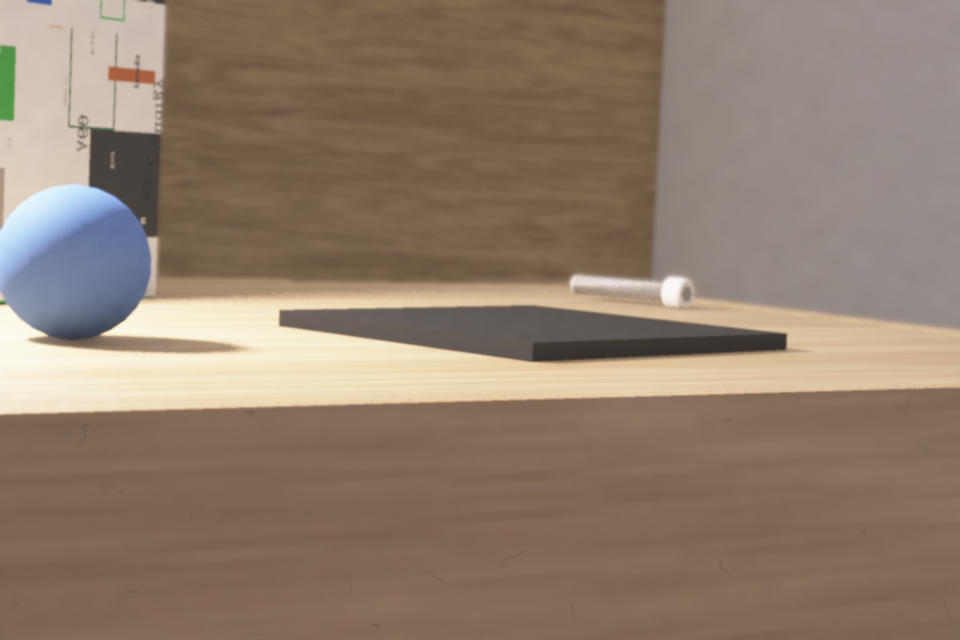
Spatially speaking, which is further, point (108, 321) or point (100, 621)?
point (108, 321)

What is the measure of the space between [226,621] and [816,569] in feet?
0.400

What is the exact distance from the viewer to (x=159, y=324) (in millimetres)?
448

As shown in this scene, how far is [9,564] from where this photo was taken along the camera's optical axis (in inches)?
11.18

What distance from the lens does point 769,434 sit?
14.15 inches

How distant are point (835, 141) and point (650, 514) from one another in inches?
151.16

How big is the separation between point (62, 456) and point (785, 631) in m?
0.147

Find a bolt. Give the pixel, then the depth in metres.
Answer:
(666,292), 0.584 metres

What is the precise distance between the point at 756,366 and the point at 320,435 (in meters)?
0.131

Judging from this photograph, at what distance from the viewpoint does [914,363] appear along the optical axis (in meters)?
0.434

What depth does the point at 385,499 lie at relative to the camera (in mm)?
317

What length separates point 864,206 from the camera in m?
4.030

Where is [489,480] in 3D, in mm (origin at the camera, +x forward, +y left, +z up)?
(327, -2, -27)

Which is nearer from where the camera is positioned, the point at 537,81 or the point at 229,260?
the point at 229,260

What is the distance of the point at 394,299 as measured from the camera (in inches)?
22.53

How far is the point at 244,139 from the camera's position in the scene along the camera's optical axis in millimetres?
3919

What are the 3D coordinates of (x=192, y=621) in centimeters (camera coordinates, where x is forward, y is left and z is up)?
(30.0, 4.4, -4.6)

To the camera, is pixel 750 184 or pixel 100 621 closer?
pixel 100 621
